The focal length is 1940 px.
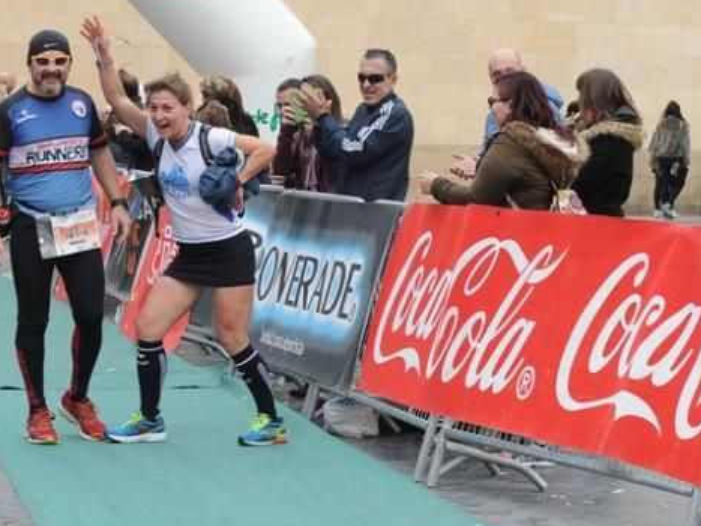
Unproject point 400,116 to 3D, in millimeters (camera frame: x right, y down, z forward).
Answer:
(258, -762, 10092)

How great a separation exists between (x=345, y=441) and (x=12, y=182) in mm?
2115

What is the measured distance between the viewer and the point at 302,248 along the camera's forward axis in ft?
35.2

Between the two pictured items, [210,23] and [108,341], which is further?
[210,23]

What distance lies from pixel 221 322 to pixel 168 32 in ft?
30.2

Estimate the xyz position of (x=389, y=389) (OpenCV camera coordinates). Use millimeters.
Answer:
(184, 602, 9272)

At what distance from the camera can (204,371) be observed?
40.4 feet

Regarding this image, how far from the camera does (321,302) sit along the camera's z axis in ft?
33.7

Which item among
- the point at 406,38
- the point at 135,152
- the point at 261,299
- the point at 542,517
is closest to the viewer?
the point at 542,517

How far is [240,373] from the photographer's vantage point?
946 cm

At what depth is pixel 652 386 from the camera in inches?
284

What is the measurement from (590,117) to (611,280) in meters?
1.88

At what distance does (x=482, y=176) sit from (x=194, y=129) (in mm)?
1506

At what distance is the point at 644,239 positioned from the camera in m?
7.48

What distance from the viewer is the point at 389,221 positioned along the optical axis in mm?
9636

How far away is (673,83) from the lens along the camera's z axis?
101 feet

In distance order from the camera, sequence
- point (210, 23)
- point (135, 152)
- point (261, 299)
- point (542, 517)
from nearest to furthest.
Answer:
1. point (542, 517)
2. point (261, 299)
3. point (135, 152)
4. point (210, 23)

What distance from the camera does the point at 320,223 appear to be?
34.6 ft

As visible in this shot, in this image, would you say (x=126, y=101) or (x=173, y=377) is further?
(x=173, y=377)

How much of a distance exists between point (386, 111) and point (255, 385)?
1.66m

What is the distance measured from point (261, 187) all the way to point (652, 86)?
19573 mm

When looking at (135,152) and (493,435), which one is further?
(135,152)

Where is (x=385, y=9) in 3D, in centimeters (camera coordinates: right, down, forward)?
(54, -391, 2985)
